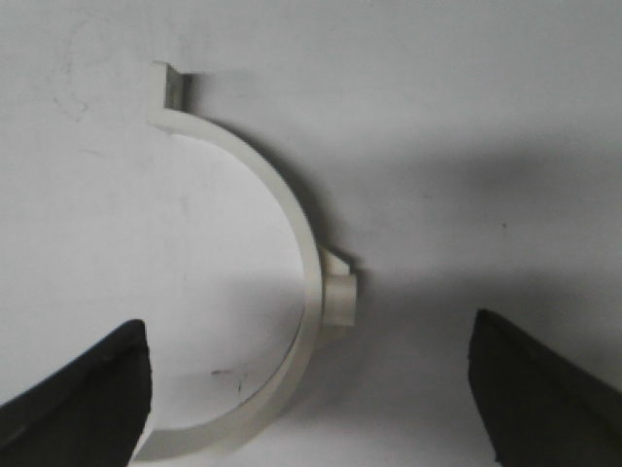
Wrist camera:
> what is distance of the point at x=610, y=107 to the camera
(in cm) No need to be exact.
18 centimetres.
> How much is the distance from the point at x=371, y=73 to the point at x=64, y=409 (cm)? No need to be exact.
15 centimetres.
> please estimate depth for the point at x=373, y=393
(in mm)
183 millimetres.
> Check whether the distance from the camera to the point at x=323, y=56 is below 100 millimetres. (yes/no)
No.
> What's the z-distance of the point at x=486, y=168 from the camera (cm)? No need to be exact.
18 centimetres.
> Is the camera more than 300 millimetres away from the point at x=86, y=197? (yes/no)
No.
